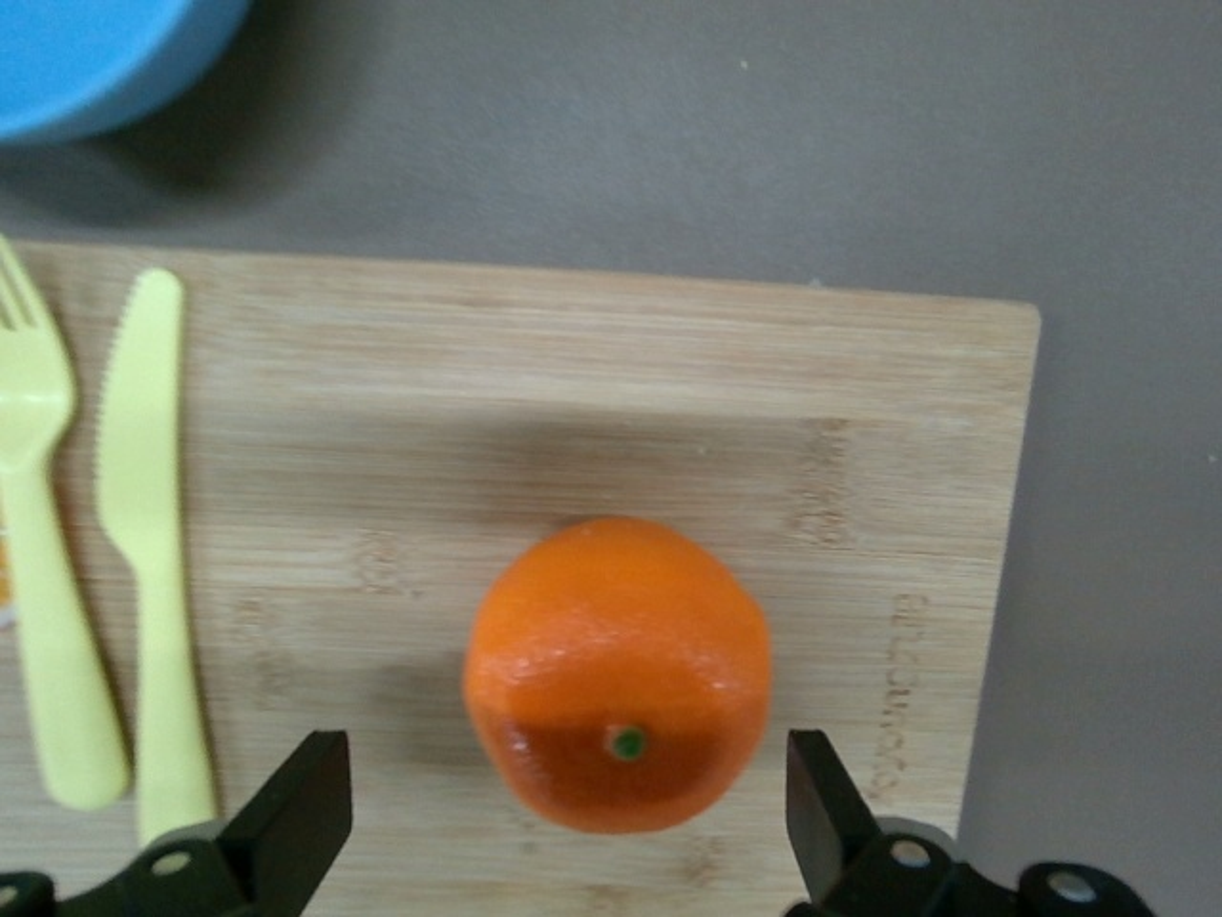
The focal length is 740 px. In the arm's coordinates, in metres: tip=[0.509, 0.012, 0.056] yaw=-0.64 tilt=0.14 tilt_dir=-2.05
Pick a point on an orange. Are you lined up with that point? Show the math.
Orange: at (617, 679)
Going straight down, the gripper lands at: (570, 746)
Offset right in the image ≈ 0.010 m
Offset up in the image ≈ 0.018 m
Image right, in the arm's axes = (cos(yaw), sin(yaw)) = (cos(-0.64), sin(-0.64)) = (0.802, -0.597)
Image up, in the arm's axes = (-sin(yaw), cos(yaw)) = (0.597, 0.802)
Move = offset right × image right + offset up × image up = 0.010 × (0.802, -0.597) + 0.018 × (0.597, 0.802) = (0.019, 0.008) m
Target = tip + move = (0.509, 0.012) + (0.019, 0.008) = (0.528, 0.020) m
Distance to move = √(0.019² + 0.008²) = 0.021 m
Lined up (within 0.02 m)? 0.021 ≥ 0.02, so no
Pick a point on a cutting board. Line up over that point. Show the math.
Cutting board: at (396, 421)
Going straight down, the gripper lands at: (570, 746)
Offset right in the image ≈ -0.046 m
Offset up in the image ≈ 0.065 m
Image right, in the arm's axes = (cos(yaw), sin(yaw)) = (cos(-0.64), sin(-0.64)) = (0.802, -0.597)
Image up, in the arm's axes = (-sin(yaw), cos(yaw)) = (0.597, 0.802)
Move = offset right × image right + offset up × image up = -0.046 × (0.802, -0.597) + 0.065 × (0.597, 0.802) = (0.002, 0.080) m
Target = tip + move = (0.509, 0.012) + (0.002, 0.080) = (0.511, 0.092) m
Distance to move = √(0.002² + 0.080²) = 0.080 m
Lined up already (within 0.02 m)? 0.080 ≥ 0.02, so no
